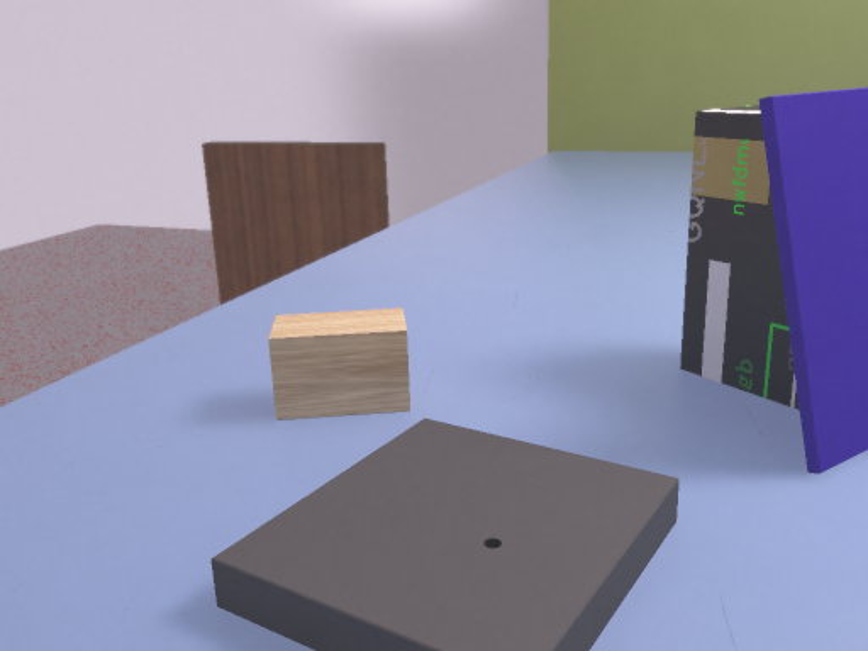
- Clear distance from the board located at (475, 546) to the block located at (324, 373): 0.045 metres
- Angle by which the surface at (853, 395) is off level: 76°
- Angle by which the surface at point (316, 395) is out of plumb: 0°
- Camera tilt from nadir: 72°
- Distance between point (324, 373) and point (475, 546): 0.149 metres
